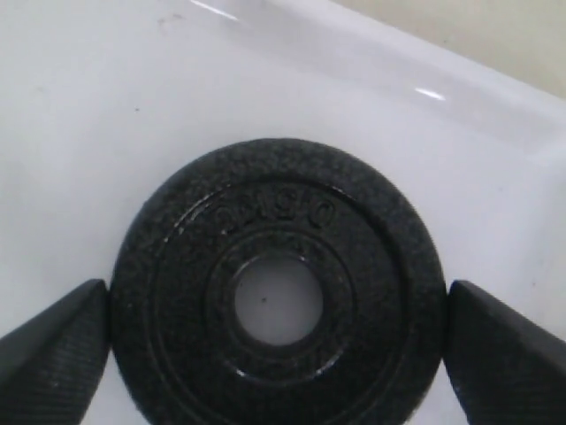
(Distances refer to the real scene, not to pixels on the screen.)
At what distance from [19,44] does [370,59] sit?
0.341 feet

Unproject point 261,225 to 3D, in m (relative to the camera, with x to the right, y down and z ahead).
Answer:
(-0.005, 0.007, 0.104)

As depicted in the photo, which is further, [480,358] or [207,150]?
[207,150]

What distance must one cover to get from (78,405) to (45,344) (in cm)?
2.0

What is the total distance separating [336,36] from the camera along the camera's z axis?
13.0cm

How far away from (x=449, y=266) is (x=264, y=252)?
6.2 cm

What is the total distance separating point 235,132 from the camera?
0.132 meters

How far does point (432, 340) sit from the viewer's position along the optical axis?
0.102m

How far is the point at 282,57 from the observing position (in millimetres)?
130

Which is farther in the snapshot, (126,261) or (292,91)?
(292,91)

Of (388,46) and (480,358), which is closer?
(480,358)

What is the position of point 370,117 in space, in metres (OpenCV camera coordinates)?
(0.027, -0.024, 0.133)

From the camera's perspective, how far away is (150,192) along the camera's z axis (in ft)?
0.430

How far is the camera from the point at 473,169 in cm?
13.2

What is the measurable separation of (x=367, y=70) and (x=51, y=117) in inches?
3.73

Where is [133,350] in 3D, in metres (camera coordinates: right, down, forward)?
(-0.033, 0.034, 0.098)

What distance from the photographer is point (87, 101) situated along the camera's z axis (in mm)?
131

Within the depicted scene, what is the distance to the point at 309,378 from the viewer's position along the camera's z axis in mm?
98

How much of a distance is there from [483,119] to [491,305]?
0.199 feet

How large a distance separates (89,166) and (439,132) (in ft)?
0.344

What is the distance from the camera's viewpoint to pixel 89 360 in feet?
0.313
